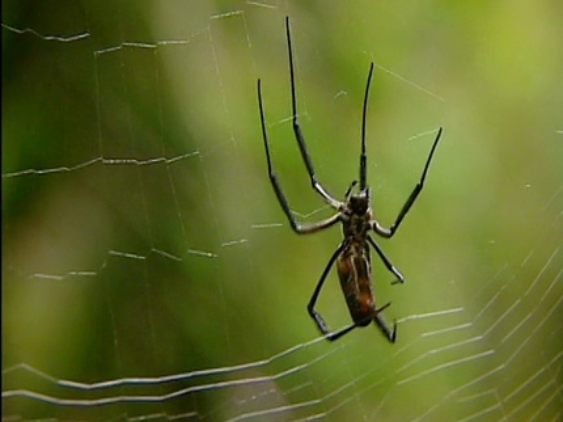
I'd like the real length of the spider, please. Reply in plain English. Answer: My estimate is 10.3 cm.
